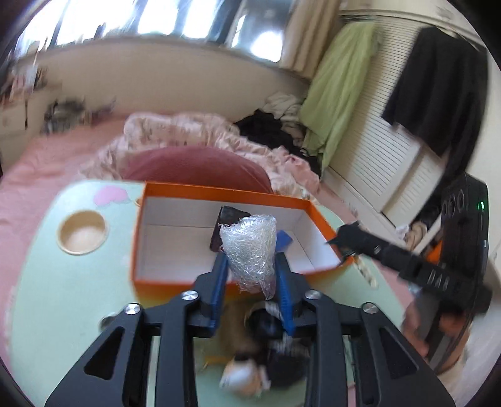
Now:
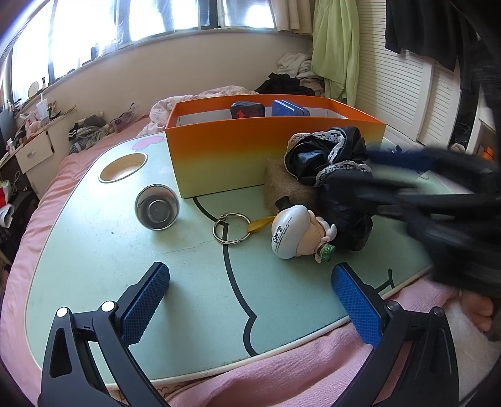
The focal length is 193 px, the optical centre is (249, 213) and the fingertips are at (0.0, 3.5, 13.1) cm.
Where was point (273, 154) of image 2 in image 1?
[237, 304]
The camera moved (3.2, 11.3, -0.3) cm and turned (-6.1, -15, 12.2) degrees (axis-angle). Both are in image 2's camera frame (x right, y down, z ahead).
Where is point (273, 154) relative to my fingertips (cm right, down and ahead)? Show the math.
Same point in image 1: (237, 304)
Lens distortion: too large to triangulate
Depth: about 16.8 cm
Right of the camera: about 2.2 cm
Down from the camera: about -5.3 cm
Offset = (right, down, depth) - fingertips = (2.2, -5.3, 16.8) - (0.0, 3.5, 13.1) = (2.2, -8.8, 3.7) cm
Is that point where the fingertips would close? no
